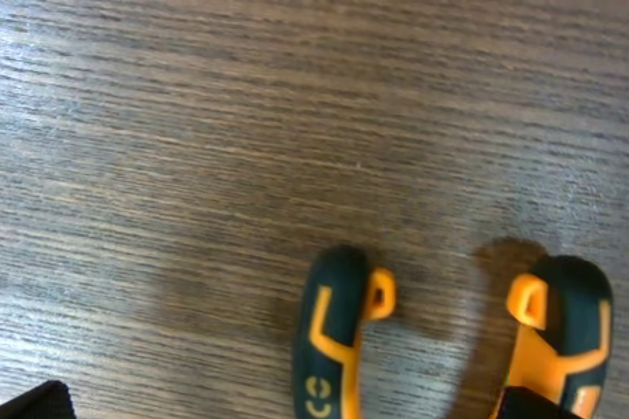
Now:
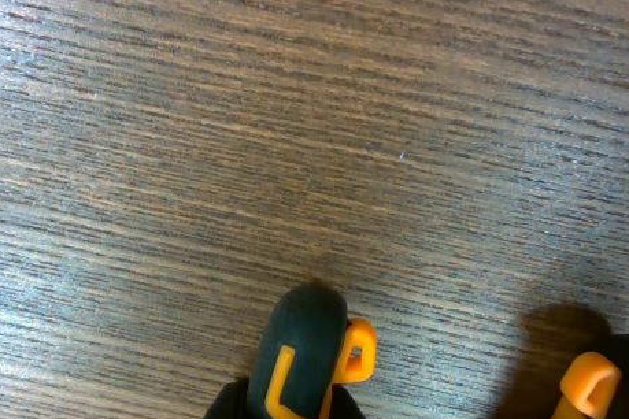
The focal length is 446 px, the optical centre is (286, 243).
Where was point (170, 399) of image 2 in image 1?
[187, 373]
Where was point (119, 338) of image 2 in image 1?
[145, 322]
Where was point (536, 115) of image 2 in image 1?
[459, 129]
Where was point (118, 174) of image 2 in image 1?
[142, 189]
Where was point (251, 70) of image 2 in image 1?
[240, 107]
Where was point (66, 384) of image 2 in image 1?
[102, 363]
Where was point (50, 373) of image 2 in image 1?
[89, 354]
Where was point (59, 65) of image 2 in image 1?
[98, 109]
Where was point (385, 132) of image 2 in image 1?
[345, 147]
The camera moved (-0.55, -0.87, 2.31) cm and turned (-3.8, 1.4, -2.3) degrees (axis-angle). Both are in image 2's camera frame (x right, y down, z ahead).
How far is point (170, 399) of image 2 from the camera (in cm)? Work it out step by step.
Same point in image 1: (187, 373)
Lens distortion: small
Without the rotation = (187, 373) rotated by (3.8, -1.4, 2.3) degrees = (173, 338)
Parallax in y = 338 − 399 = -61 px
Pixels from centre = 338 − 243 = 95 px
Depth = (focal length × move down − pixels from centre × move ahead) ÷ parallax = (446 × (-0.87) − 95 × 2.31) ÷ (-61) = (-388.02 − 219.45) ÷ (-61) = -607.47 ÷ (-61) = 10.0 cm
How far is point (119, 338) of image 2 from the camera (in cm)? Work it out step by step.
Same point in image 1: (145, 322)
Lens distortion: small
Without the rotation = (145, 322) rotated by (3.8, -1.4, 2.3) degrees = (132, 286)
Parallax in y = 286 − 338 = -52 px
Pixels from centre = 286 − 243 = 43 px
Depth = (focal length × move down − pixels from centre × move ahead) ÷ parallax = (446 × (-0.87) − 43 × 2.31) ÷ (-52) = (-388.02 − 99.33) ÷ (-52) = -487.35 ÷ (-52) = 9.4 cm
